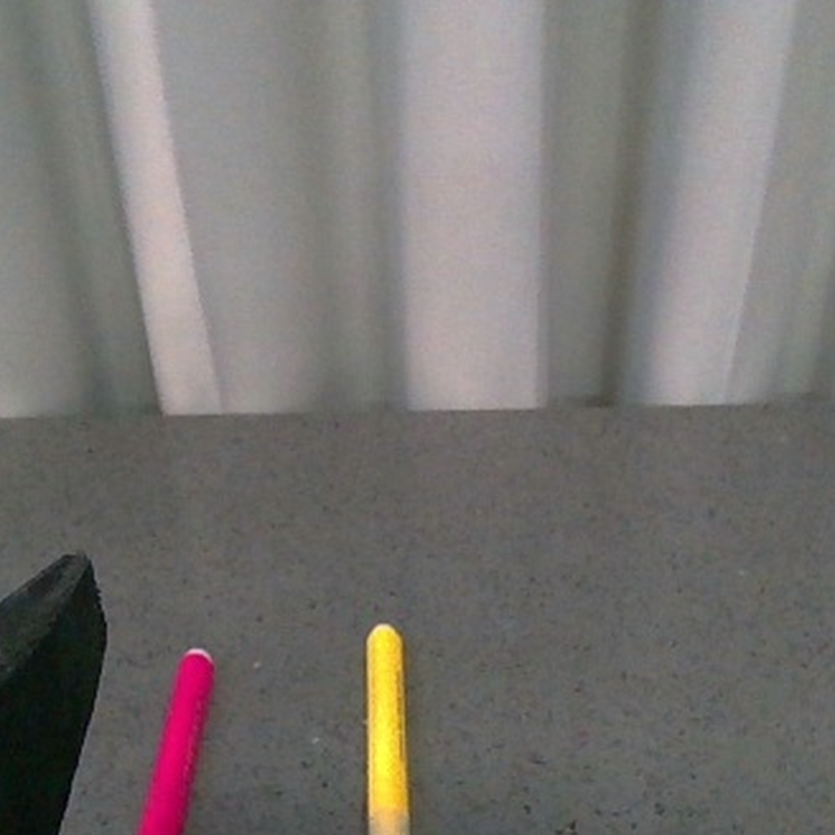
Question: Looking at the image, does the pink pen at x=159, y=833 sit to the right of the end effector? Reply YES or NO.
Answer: NO

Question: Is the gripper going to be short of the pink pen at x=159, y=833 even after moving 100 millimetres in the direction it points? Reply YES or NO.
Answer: YES

